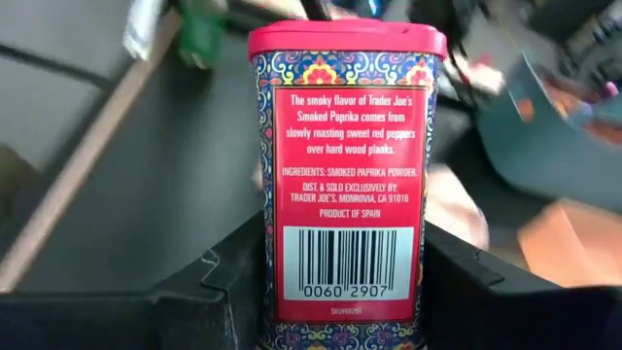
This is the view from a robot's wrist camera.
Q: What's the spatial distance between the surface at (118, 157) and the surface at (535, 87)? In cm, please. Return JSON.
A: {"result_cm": 48.2}
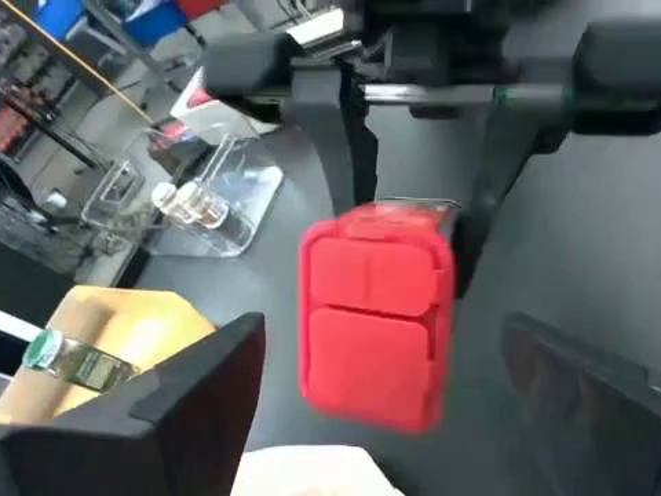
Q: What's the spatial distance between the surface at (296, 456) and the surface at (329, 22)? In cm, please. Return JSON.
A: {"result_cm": 70.7}
